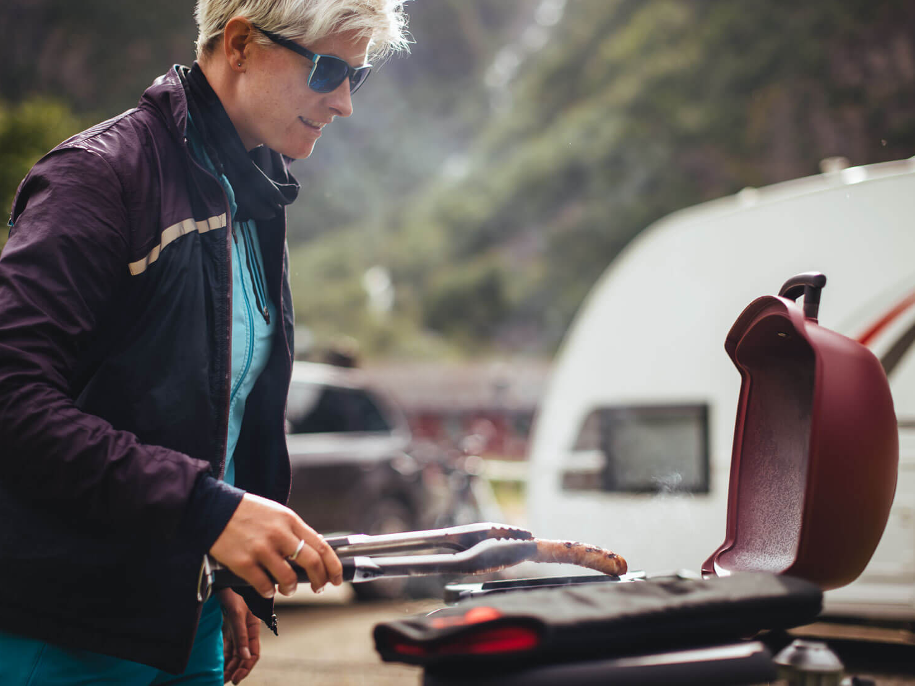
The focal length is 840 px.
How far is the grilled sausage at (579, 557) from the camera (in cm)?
111.4
